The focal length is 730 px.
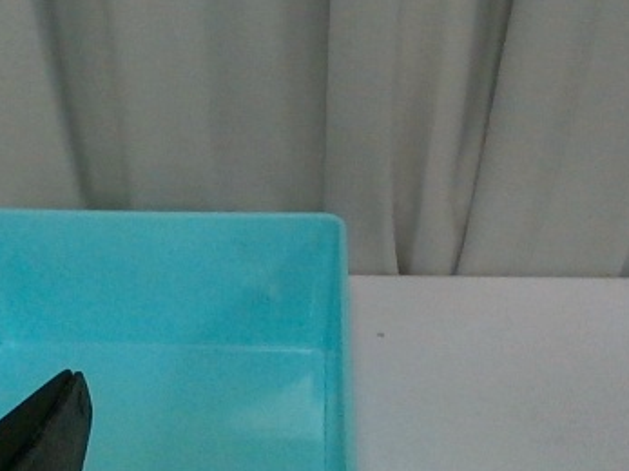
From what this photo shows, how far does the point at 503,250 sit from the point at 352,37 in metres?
0.213

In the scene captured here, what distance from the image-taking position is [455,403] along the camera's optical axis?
455 millimetres

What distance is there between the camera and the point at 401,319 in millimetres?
522

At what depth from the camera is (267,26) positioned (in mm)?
445

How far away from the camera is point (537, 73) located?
0.457 m

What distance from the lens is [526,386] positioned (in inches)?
18.46

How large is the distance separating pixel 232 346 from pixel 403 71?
0.210m

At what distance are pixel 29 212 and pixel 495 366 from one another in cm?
31.3

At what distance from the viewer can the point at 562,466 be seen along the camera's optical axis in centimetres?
41.5

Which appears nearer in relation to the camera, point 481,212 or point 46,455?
point 46,455

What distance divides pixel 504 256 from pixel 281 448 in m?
0.242

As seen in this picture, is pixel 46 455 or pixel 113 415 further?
pixel 113 415

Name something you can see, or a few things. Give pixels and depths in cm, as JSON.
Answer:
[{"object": "teal bin", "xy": [338, 321], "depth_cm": 37.9}]

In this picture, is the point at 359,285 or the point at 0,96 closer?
the point at 0,96

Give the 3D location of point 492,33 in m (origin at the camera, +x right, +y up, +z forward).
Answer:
(0.112, 0.128, 0.456)

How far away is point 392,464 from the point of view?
0.413 meters

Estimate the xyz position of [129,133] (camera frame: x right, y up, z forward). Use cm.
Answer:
(-12.4, 6.8, 48.1)

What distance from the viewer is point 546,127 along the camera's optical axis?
48.1 centimetres
